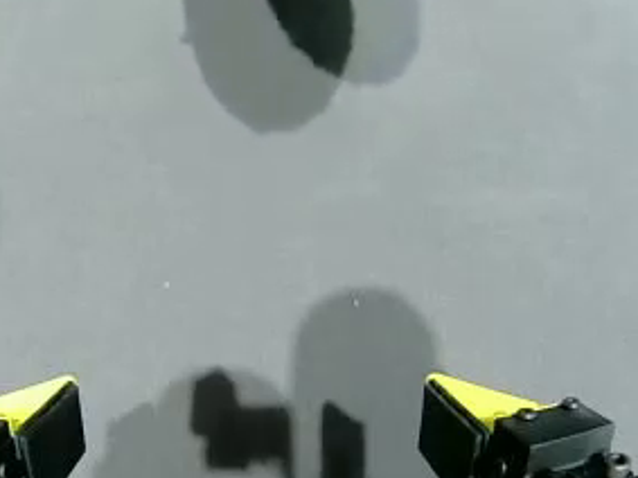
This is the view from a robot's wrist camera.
Q: Find which of the spot at pixel <109, 183> and the spot at pixel <526, 86> lies farther from the camera.
A: the spot at pixel <526, 86>
Q: what is distance of the spot at pixel <228, 393> to the camera
A: 229mm
Q: For this image, determine the depth of the spot at pixel <596, 195>.
A: 279mm
Q: Guess how far the spot at pixel <71, 237> is from the lens.
A: 245mm
Q: How far are the spot at pixel <526, 86> and the spot at pixel <228, 393> from each other?
A: 272mm
